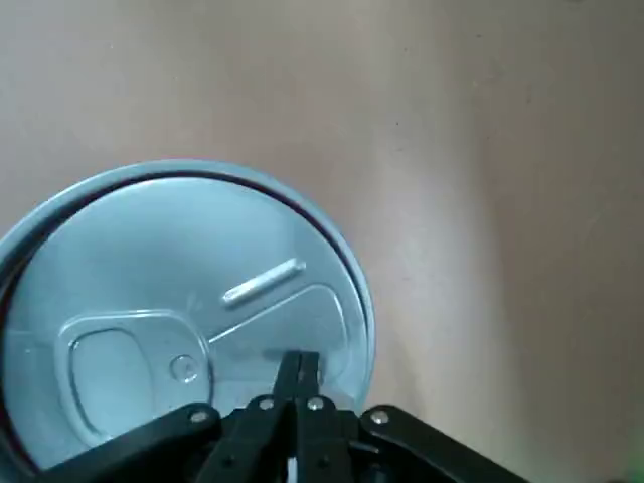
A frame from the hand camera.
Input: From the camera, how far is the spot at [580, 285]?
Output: I'd estimate 51.6 cm.
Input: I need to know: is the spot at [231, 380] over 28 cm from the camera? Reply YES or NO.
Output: NO
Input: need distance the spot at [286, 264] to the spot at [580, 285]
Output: About 48.5 cm.
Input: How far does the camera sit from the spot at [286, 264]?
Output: I'd estimate 19.4 cm.
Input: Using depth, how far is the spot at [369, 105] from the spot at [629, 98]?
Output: Estimated: 40.0 cm.
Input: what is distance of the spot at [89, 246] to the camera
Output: Depth: 17.1 cm.
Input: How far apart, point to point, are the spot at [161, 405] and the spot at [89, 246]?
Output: Roughly 8.0 cm in a straight line.
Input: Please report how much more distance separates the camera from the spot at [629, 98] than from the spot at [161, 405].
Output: 35.6 cm behind.
